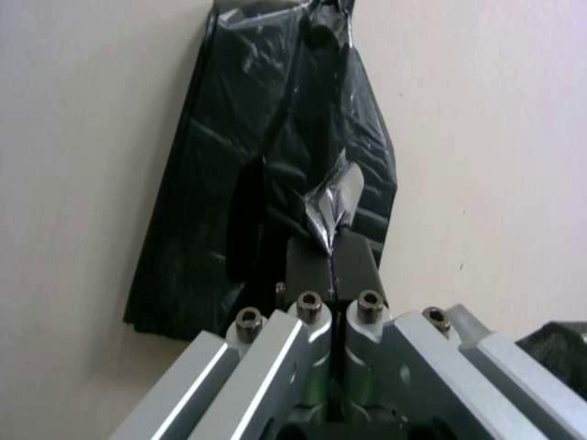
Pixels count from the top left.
Along the camera's viewing axis, pixel [487, 64] is 56 cm out.
The extra depth of pixel [550, 167] over pixel [246, 126] is 34 cm.
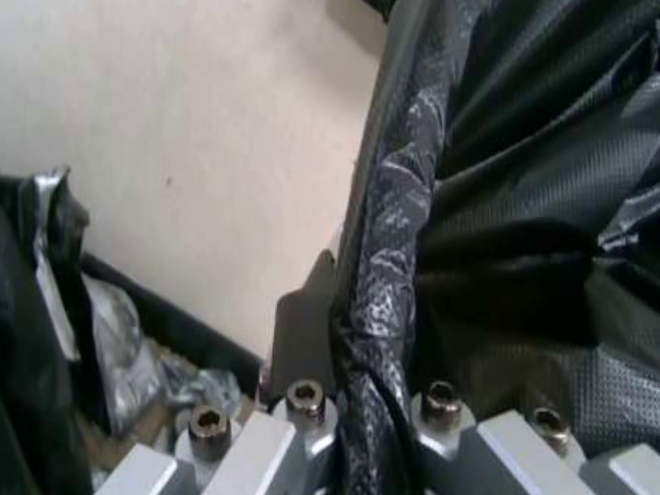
Along the camera's viewing axis, pixel [128, 125] is 44 cm out.
The extra depth of pixel [118, 374] over pixel [42, 491] is 9 cm.
